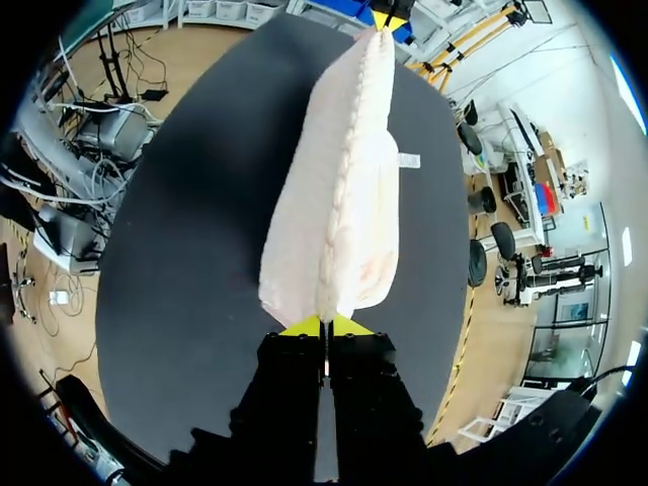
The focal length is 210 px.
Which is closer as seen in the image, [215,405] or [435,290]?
[215,405]

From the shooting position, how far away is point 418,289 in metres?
0.35

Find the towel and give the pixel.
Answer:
(340, 192)

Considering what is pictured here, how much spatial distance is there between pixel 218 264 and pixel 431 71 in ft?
6.05

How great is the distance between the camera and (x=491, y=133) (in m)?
1.73

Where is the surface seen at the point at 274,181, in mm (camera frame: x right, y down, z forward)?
(-77, -83, 289)

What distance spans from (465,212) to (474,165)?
1.62 m

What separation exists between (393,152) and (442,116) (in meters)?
0.36

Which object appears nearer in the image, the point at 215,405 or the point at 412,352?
the point at 215,405

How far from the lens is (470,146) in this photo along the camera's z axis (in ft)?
3.83

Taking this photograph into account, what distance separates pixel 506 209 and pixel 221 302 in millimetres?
3170

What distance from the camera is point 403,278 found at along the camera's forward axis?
1.130 feet

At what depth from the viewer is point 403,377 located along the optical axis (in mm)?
312

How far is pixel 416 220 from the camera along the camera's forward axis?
38.1 centimetres

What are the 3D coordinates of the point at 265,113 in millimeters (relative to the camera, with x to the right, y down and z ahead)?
(-106, -213, 303)

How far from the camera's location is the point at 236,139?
0.911 ft

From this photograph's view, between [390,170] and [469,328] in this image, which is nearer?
[390,170]

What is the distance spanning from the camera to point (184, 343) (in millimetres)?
202
